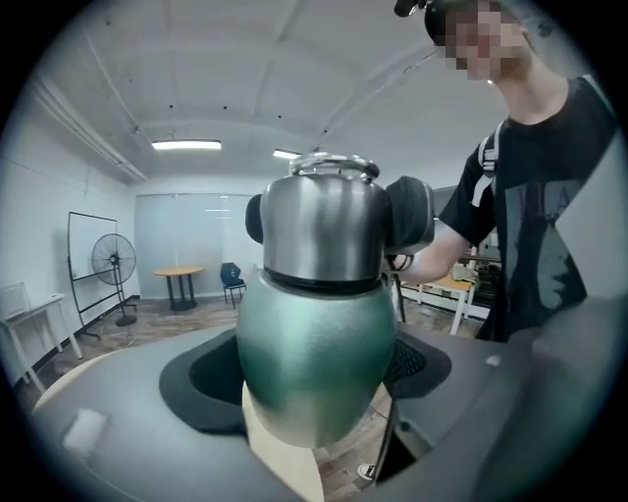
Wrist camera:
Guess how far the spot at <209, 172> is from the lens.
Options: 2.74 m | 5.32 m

2.74 m

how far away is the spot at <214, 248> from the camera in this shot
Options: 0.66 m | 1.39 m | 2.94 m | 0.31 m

2.94 m

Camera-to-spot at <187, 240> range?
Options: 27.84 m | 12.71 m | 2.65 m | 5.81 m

2.65 m

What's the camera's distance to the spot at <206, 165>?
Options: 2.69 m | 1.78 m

2.69 m

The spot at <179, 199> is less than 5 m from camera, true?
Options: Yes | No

Yes

